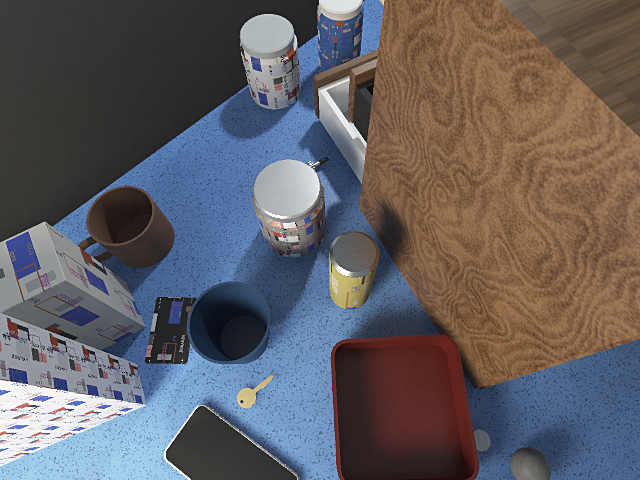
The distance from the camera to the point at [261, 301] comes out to 0.492 m.
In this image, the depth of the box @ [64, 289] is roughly 0.405 m.
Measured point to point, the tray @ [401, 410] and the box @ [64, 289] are 0.384 m apart.
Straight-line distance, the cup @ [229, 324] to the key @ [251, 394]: 0.092 m.
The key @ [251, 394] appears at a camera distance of 0.525 m.
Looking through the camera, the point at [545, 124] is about 0.239 m away.
